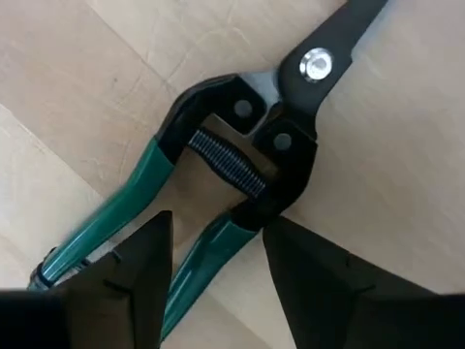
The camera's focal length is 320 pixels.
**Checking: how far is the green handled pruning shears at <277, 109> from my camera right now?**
I'd say 80 millimetres.

